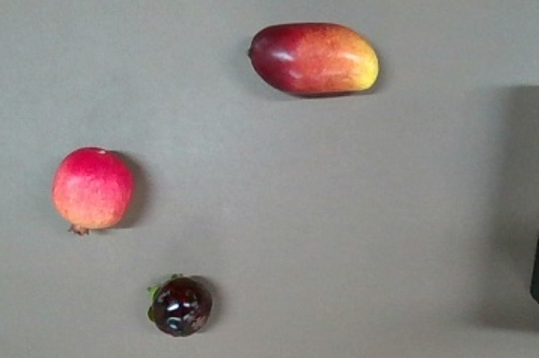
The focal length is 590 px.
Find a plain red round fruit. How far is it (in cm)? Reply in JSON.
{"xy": [92, 190], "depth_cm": 54.7}
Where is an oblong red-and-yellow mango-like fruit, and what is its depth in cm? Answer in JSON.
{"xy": [306, 57], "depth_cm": 53.5}
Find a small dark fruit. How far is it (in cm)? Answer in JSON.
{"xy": [179, 310], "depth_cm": 58.1}
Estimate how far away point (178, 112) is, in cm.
59.5
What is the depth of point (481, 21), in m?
0.58
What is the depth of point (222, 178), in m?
0.60
